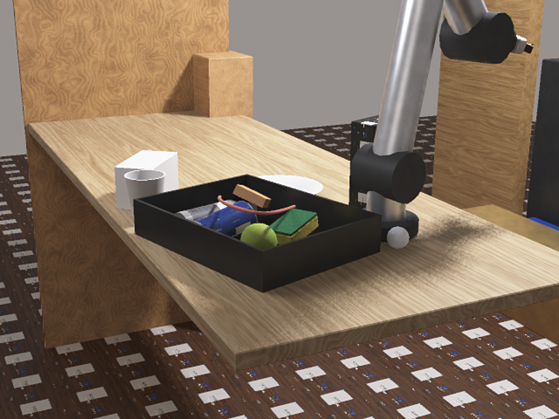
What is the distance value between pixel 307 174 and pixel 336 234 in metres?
0.66

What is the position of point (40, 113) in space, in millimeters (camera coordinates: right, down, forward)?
(-814, -326, 2712)

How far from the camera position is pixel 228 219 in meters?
1.51

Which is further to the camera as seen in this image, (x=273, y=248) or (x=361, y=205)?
(x=361, y=205)

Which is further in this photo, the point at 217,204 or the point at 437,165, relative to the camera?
the point at 437,165

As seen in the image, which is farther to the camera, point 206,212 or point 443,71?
point 443,71

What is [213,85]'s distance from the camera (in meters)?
2.79

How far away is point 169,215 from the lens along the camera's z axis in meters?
1.52

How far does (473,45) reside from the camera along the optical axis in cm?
160.2

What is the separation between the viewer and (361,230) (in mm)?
1483

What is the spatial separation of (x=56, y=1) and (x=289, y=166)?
106.5cm

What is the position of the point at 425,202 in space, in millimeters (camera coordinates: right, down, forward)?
(340, -15, 1847)

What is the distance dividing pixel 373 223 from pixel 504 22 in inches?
19.73

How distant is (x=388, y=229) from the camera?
1577 millimetres

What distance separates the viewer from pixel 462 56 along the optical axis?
64.80 inches

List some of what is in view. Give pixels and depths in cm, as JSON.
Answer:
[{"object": "sponge", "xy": [294, 225], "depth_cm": 152.1}, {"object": "box", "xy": [251, 195], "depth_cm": 164.0}]

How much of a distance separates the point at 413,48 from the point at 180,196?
0.56 meters

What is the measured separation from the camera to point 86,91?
2.76 metres
